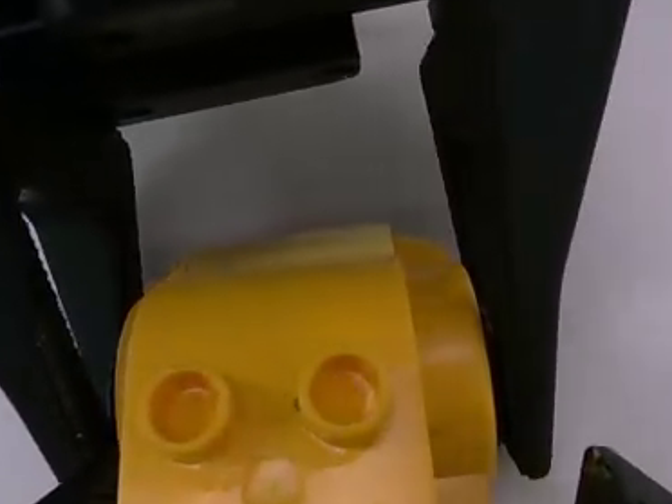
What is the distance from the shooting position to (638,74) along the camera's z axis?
0.525 feet

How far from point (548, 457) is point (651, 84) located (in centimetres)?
9.2

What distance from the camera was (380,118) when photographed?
16.2cm

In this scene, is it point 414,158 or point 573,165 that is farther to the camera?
point 414,158

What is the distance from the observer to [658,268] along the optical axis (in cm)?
13.8

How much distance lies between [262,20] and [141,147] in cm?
8.5

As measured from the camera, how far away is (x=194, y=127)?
16.6 cm

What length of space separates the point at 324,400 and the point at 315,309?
1.1cm

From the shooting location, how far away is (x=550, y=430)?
4.33 inches

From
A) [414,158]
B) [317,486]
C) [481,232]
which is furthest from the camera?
[414,158]

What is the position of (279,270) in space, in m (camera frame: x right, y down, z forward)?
(-0.007, 0.002, 0.088)

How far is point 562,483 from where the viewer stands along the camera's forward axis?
12.2cm

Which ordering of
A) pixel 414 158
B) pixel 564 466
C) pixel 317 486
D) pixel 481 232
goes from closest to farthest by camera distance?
pixel 317 486 → pixel 481 232 → pixel 564 466 → pixel 414 158

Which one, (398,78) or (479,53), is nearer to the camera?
(479,53)

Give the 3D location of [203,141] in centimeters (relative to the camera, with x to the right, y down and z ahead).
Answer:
(-3.1, -2.6, 16.4)

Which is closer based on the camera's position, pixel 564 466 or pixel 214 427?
pixel 214 427

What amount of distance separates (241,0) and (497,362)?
60 mm

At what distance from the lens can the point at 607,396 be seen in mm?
128

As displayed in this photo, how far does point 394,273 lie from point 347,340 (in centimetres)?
1.1

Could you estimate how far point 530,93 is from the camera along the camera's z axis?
8.1cm

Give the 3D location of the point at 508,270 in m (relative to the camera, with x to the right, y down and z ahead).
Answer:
(0.022, 0.002, 0.092)

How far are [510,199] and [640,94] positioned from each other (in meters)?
0.09

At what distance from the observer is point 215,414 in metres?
0.07
